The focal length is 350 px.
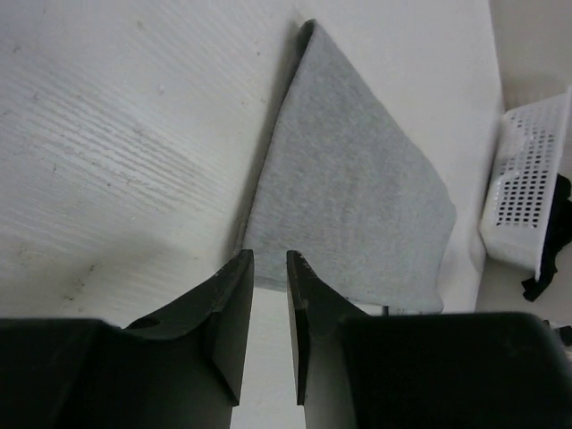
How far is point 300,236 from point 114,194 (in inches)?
4.91

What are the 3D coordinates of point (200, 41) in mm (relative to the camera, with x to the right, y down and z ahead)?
(-36, -82, 160)

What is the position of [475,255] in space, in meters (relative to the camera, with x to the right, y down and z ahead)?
(0.388, 0.071, 0.685)

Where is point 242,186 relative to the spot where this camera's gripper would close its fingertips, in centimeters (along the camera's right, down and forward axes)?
(-1.5, -3.5, 4.3)

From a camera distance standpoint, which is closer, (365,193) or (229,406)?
(229,406)

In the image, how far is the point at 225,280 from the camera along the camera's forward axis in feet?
0.353

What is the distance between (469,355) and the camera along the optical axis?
3.2 cm

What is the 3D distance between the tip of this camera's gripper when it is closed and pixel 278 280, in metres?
0.075

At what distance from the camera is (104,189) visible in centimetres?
13.6

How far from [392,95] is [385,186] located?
0.275 feet

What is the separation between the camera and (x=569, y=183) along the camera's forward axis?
75.1 centimetres

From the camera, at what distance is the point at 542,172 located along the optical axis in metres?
0.618

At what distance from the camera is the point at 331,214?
0.841 feet

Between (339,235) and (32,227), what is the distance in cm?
20.0

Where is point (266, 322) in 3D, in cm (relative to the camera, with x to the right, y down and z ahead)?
(-0.8, 6.6, 22.4)

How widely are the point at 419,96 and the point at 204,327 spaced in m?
0.368

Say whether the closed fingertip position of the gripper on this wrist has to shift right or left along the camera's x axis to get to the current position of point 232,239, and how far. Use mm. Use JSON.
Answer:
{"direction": "left", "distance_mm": 21}

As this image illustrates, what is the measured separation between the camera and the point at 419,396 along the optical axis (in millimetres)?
30

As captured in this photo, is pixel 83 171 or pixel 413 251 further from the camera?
pixel 413 251

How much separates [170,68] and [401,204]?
27.3cm

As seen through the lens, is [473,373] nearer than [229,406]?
Yes

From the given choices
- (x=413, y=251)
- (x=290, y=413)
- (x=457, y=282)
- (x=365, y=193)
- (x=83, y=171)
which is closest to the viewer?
(x=83, y=171)

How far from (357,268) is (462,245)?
385mm

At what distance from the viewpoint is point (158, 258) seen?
0.159 meters

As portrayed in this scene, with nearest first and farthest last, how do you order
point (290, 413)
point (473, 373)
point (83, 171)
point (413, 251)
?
point (473, 373) → point (83, 171) → point (290, 413) → point (413, 251)

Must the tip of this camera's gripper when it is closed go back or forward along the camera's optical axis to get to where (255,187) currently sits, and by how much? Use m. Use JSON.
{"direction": "forward", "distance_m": 0.051}

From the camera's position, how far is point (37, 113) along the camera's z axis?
117mm
